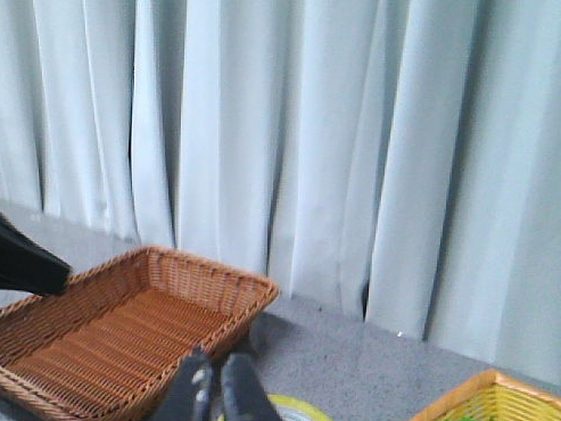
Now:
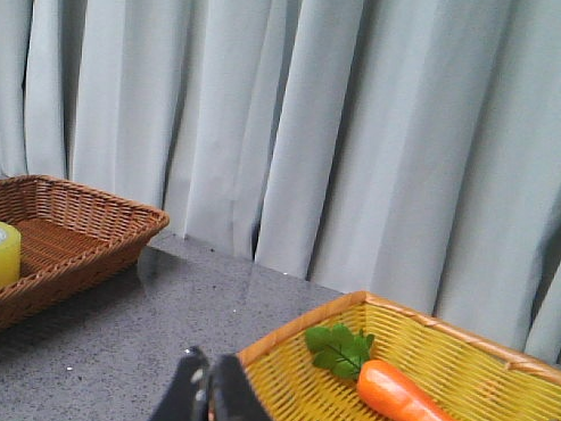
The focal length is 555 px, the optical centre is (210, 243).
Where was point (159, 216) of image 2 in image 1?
[268, 287]
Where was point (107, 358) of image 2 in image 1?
out of view
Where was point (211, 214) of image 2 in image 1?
[317, 274]
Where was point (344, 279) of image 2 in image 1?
[465, 338]
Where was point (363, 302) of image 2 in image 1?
[493, 383]
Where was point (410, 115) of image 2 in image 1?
[529, 174]
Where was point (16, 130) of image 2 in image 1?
[125, 196]
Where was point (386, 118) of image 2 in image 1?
[502, 176]
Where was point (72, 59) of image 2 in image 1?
[172, 129]
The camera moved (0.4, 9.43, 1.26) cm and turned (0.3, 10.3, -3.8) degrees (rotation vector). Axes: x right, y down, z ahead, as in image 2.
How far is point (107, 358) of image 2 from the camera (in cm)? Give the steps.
Same point in image 1: out of view, so can't triangulate
Estimated depth ≈ 52.3 cm
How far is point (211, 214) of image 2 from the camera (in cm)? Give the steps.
Same point in image 1: (317, 274)
Lens distortion: small
Without the rotation = (317, 274) rotated by (-0.3, -10.3, 3.8) degrees = (214, 280)
Parallax in y = 280 - 214 = 66 px
Pixels from centre = 280 - 243 = 37 px
Depth = (focal length * move down - pixels from centre * move ahead) / parallax = (555 * 9.43 - 37 * 1.26) / 66 = (5233.65 - 46.62) / 66 = 5187.03 / 66 = 78.6 cm
